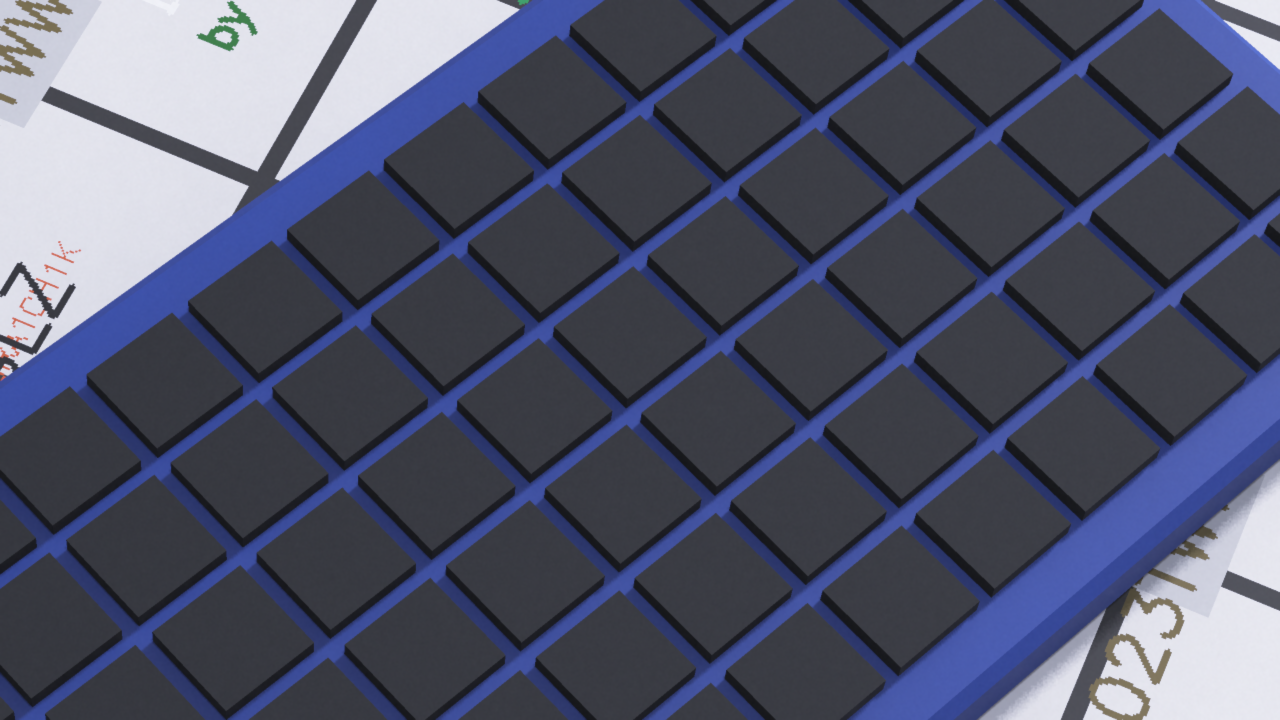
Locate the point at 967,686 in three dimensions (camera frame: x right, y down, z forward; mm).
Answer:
(47, 46, 557)

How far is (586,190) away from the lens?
589 mm

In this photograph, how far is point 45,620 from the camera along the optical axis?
0.548 meters

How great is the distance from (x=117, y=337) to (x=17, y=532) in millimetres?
36

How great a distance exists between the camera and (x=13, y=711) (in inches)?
21.28

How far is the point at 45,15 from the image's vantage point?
0.617 meters

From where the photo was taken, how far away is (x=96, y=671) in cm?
54.8

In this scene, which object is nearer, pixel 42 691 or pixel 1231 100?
pixel 42 691

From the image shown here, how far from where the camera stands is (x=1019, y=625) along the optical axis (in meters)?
0.562

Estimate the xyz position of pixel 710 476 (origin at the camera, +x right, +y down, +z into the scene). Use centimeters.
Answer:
(1.0, 1.7, 56.7)

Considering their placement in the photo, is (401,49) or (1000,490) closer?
(1000,490)

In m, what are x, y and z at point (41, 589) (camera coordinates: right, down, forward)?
(-0.084, 0.032, 0.550)

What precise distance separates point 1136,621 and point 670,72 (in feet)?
0.360

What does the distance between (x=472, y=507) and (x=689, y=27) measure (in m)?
0.090

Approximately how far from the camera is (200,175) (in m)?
0.605

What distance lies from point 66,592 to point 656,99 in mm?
122

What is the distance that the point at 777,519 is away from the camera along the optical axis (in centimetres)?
56.4

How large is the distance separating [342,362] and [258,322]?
14 millimetres

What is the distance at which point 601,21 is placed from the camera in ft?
1.983

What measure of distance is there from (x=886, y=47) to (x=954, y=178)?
0.083 feet
